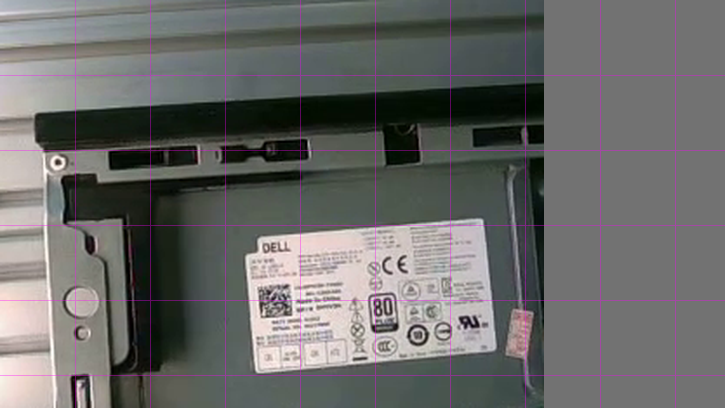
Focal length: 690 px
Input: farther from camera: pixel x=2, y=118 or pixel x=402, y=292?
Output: Pixel x=2, y=118.
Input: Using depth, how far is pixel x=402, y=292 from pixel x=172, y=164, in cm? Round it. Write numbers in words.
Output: Eight centimetres.
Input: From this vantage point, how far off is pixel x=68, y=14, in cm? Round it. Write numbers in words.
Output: Thirty-seven centimetres.
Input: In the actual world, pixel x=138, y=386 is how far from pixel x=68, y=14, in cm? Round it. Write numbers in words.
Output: Twenty-four centimetres.
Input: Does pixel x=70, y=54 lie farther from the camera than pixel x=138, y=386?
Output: Yes.
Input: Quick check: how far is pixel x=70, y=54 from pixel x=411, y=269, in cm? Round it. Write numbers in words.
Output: Twenty-three centimetres.
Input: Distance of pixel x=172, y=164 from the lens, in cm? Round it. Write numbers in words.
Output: Twenty-one centimetres.
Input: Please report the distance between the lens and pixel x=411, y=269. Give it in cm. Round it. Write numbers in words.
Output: Twenty-two centimetres.
